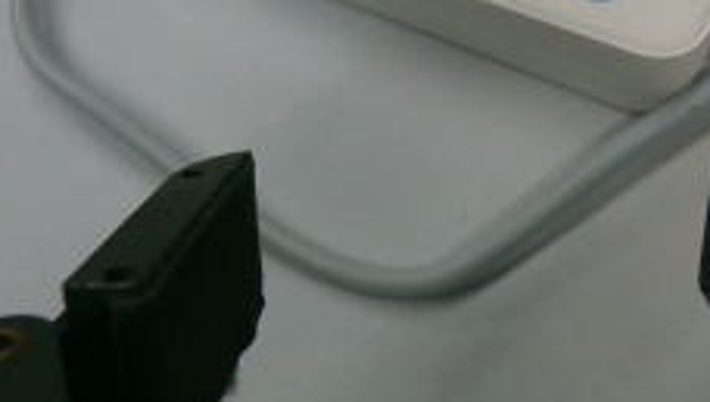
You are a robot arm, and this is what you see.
1. between pixel (362, 70) and pixel (562, 350) which is further from camera
Options: pixel (362, 70) | pixel (562, 350)
pixel (362, 70)
2. i need the depth for pixel (627, 387)
Options: 19.5 inches | 5.6 inches | 10.5 inches | 36.4 inches
5.6 inches
3. Is the camera closer to pixel (353, 163) than to pixel (580, 244)?
Options: Yes | No
No
